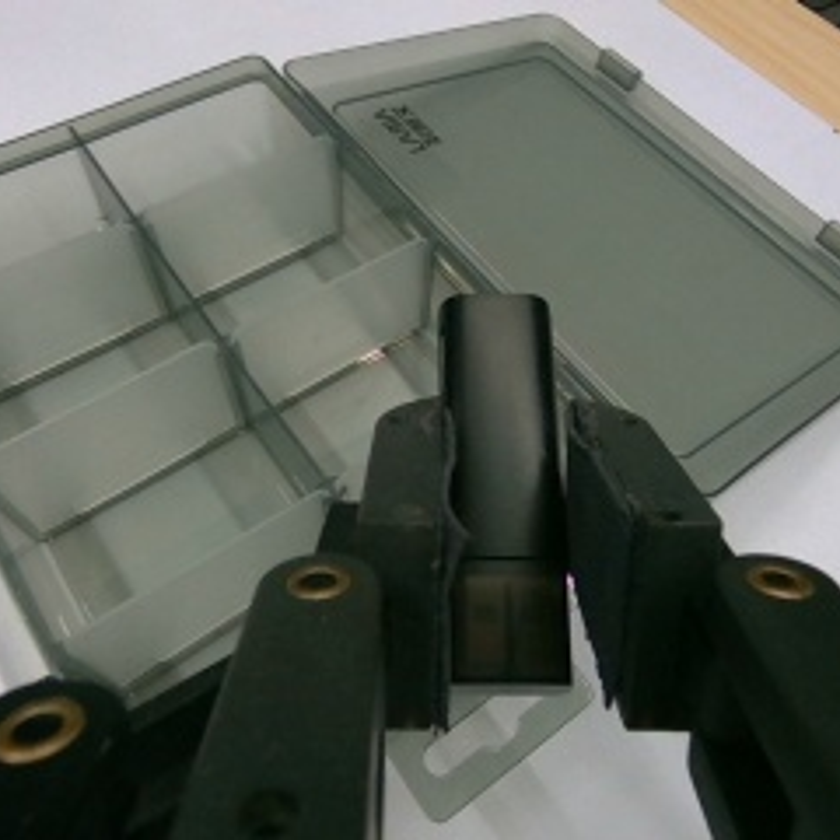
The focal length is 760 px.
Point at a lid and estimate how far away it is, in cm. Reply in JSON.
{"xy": [596, 225], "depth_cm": 26.8}
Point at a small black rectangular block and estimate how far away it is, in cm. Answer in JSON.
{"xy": [505, 460], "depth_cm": 9.2}
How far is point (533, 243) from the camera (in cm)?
26.0
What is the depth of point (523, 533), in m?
0.09
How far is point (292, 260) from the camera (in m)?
0.25
